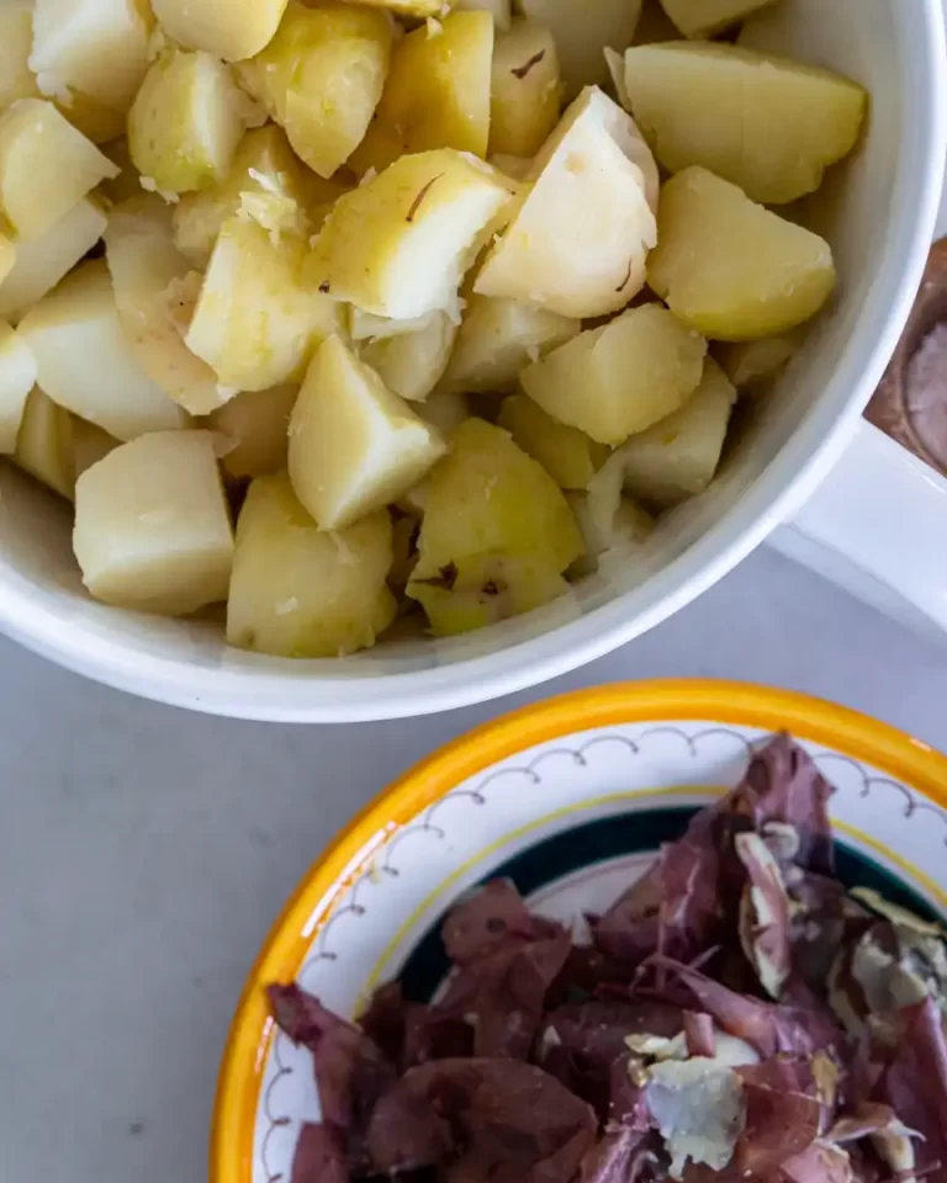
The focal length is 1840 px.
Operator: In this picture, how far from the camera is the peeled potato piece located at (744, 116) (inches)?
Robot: 12.5 in
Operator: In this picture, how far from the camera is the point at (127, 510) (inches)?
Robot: 12.8 in
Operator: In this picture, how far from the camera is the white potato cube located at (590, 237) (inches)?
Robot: 12.1 in
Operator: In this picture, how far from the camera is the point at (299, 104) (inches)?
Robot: 12.4 in
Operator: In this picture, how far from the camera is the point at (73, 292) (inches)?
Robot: 13.2 in
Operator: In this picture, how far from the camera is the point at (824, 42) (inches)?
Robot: 12.8 in
